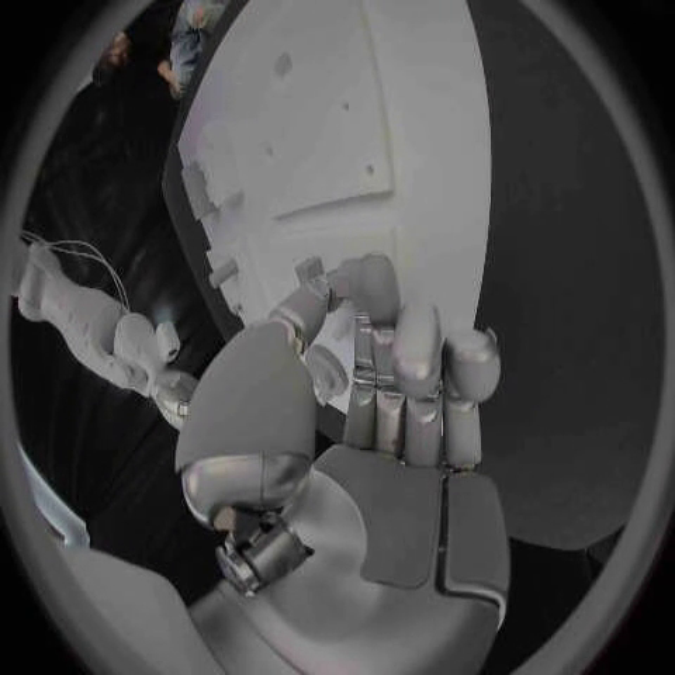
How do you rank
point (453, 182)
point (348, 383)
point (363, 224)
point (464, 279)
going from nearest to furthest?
point (453, 182) < point (464, 279) < point (363, 224) < point (348, 383)

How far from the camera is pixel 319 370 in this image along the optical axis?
0.693ft

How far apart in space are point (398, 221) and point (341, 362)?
0.135m

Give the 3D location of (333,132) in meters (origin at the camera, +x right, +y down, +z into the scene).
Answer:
(-0.004, -0.093, 0.085)

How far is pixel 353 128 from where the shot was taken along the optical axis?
0.078 meters

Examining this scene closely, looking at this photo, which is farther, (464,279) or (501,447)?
(501,447)

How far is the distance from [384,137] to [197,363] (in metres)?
1.144

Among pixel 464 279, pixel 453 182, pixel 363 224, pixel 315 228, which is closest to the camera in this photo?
pixel 453 182

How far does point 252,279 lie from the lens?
0.221m

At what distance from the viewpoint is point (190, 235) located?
33.7cm

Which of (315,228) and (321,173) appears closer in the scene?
(321,173)

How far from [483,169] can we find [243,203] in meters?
0.202

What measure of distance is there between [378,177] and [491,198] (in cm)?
5.7

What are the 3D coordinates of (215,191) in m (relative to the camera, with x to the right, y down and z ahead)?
(-0.144, -0.136, 0.170)

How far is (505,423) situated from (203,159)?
0.384 meters

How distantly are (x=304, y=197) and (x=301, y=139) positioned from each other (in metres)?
0.032

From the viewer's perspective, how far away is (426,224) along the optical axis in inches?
3.61

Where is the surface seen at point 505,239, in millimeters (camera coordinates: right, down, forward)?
(83, -40, 70)

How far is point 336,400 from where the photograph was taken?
0.264 m

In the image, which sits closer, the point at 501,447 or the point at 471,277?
the point at 471,277

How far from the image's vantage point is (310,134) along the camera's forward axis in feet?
0.301

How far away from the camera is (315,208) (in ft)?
0.422

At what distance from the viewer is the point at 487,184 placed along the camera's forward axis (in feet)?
0.204
